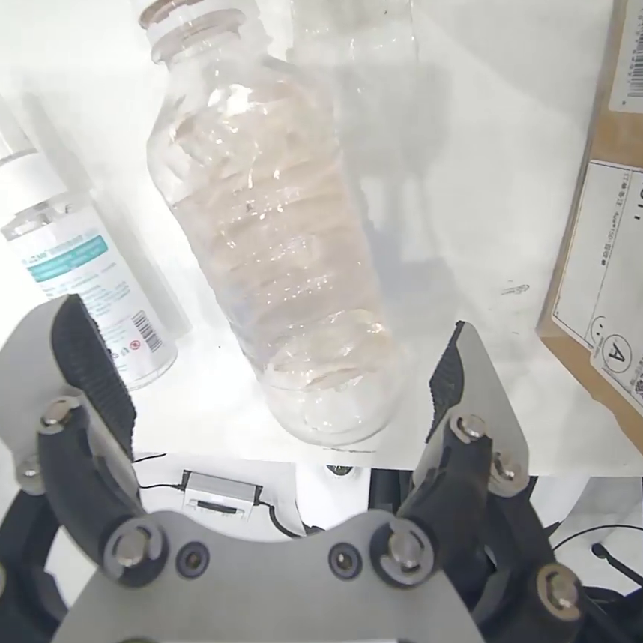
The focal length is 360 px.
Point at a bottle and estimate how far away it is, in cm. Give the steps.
Location: (57, 234)
Endpoints: (22, 262), (96, 212)
Apparent size = √((96 - 22)² + (262 - 212)²) = 89 px
True size ≈ 3.8 cm
Depth = focal length · true size / apparent size = 360 · 3.8 / 89 = 15.4 cm
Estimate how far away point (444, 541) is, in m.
0.064
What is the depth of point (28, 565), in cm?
7.0
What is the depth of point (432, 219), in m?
0.163
